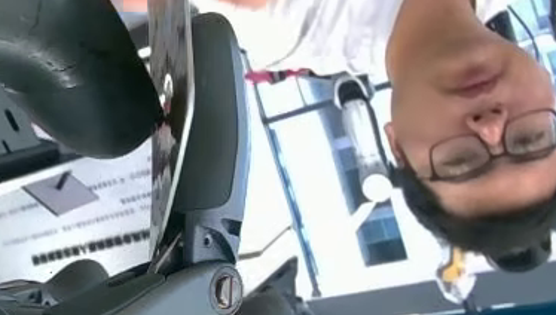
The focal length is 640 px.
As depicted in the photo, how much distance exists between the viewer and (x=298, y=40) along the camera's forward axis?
74.6cm

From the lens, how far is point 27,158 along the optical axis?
3.724ft

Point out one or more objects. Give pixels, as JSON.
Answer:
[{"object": "thin card", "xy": [168, 21]}]

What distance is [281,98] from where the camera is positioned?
6469 millimetres

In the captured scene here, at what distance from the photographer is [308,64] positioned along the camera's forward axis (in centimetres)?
78.3
